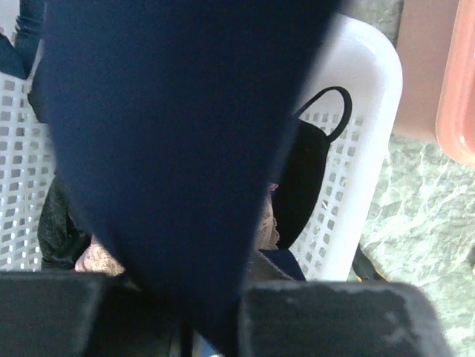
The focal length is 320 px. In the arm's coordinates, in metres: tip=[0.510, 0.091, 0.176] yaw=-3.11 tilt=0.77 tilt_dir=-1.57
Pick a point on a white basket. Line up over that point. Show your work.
White basket: pixel (349, 208)
Spot straight below the gripper: (216, 179)
Offset right in the image ≈ 0.087 m
Offset up in the image ≈ -0.007 m
Image right, in the arm's axes = (cos(yaw), sin(yaw)) = (cos(-3.11), sin(-3.11)) = (-1.000, -0.032)
Image up, in the arm's axes = (-sin(yaw), cos(yaw)) = (0.032, -1.000)
Move = offset right × image right + offset up × image up = 0.087 × (-1.000, -0.032) + (-0.007) × (0.032, -1.000) = (-0.087, 0.004) m
Target = tip + move = (0.510, 0.091) + (-0.087, 0.004) = (0.423, 0.095) m
Distance to move = √((-0.087)² + 0.004²) = 0.087 m
Lined up before moving (within 0.02 m)? 0.087 ≥ 0.02, so no
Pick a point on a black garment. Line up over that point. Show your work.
Black garment: pixel (303, 171)
Spot straight below the gripper: (216, 179)
Offset right in the image ≈ 0.063 m
Offset up in the image ≈ 0.015 m
Image right, in the arm's axes = (cos(yaw), sin(yaw)) = (cos(-3.11), sin(-3.11)) = (-1.000, -0.032)
Image up, in the arm's axes = (-sin(yaw), cos(yaw)) = (0.032, -1.000)
Move = offset right × image right + offset up × image up = 0.063 × (-1.000, -0.032) + 0.015 × (0.032, -1.000) = (-0.063, -0.017) m
Target = tip + move = (0.510, 0.091) + (-0.063, -0.017) = (0.447, 0.074) m
Distance to move = √((-0.063)² + (-0.017)²) = 0.065 m
Lined up before moving (within 0.02 m)? 0.065 ≥ 0.02, so no
